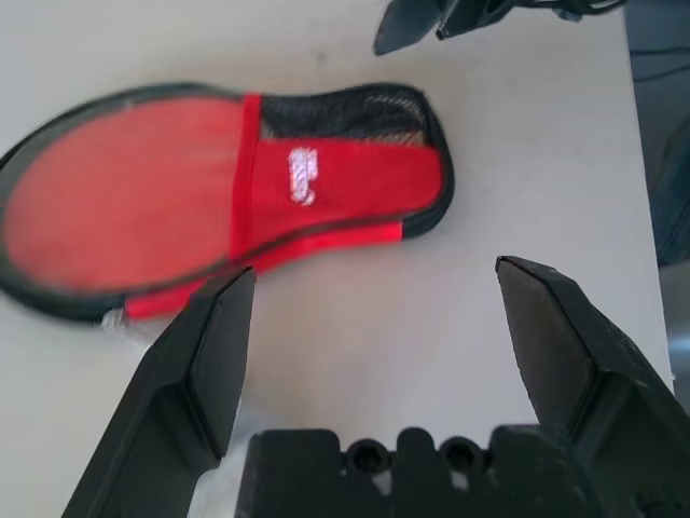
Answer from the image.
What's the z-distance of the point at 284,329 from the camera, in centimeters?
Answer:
22.1 centimeters
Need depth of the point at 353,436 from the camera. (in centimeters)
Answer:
18.9 centimeters
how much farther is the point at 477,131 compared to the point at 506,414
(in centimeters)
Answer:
10.9 centimeters
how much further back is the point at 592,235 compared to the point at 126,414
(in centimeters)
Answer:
17.8 centimeters
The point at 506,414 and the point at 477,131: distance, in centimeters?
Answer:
19.6 centimeters
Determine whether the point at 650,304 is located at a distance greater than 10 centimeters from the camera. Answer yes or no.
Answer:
yes
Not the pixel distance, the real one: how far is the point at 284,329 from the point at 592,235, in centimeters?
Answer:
18.5 centimeters
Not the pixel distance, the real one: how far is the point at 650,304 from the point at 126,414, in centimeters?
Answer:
24.7 centimeters
